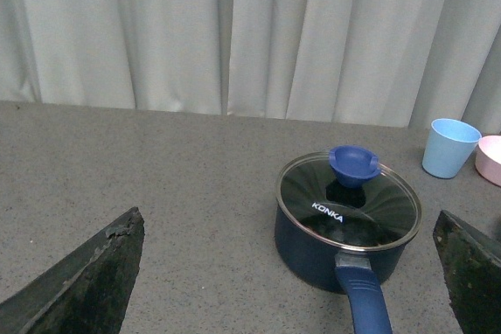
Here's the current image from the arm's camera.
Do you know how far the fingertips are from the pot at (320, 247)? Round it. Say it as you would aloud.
Twenty-seven centimetres.
